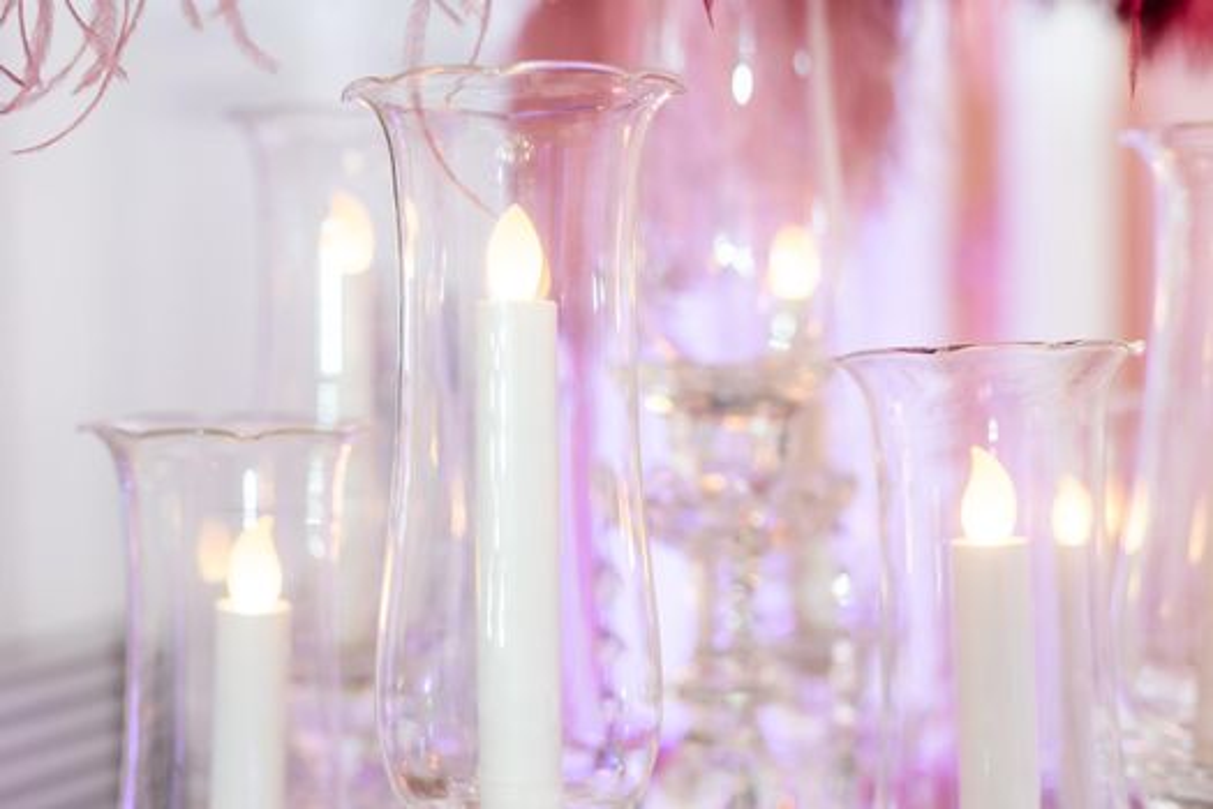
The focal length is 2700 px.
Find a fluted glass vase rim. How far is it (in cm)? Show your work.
Pixel: (467, 79)
Edge pixels: (343, 93), (680, 79)
Size in the image = sqrt((680 - 343)^2 + (93 - 79)^2) = 337 px
True size ≈ 10.0 cm
Depth = focal length * true size / size in the image = 2700 * 10.0 / 337 = 80.1 cm
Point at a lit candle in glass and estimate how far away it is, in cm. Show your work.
Pixel: (345, 308)
Edge pixels: (340, 417), (345, 193)
Size in the image = sqrt((345 - 340)^2 + (417 - 193)^2) = 224 px
True size ≈ 9.2 cm
Depth = focal length * true size / size in the image = 2700 * 9.2 / 224 = 110.9 cm
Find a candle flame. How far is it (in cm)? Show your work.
Pixel: (255, 569)
Edge pixels: (250, 613), (257, 521)
Size in the image = sqrt((257 - 250)^2 + (613 - 521)^2) = 92 px
True size ≈ 2.9 cm
Depth = focal length * true size / size in the image = 2700 * 2.9 / 92 = 85.1 cm
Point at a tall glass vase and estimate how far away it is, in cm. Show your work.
Pixel: (331, 320)
Edge pixels: (308, 107), (368, 726)
Size in the image = sqrt((368 - 308)^2 + (726 - 107)^2) = 622 px
True size ≈ 25.9 cm
Depth = focal length * true size / size in the image = 2700 * 25.9 / 622 = 112.4 cm
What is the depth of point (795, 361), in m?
1.08
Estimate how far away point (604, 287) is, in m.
0.81
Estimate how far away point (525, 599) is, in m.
0.77
